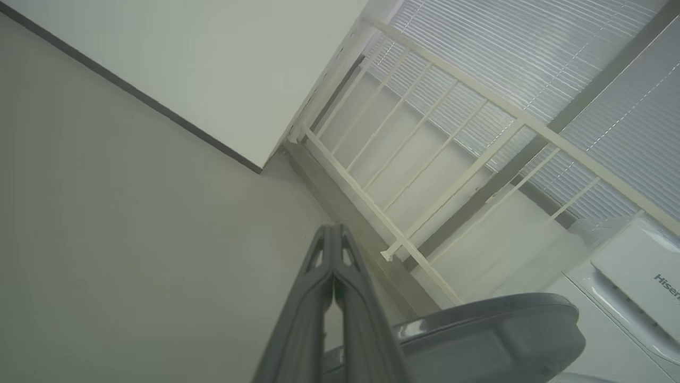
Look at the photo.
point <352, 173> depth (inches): 59.0
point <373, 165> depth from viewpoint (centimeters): 142.7
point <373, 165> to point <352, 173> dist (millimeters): 138
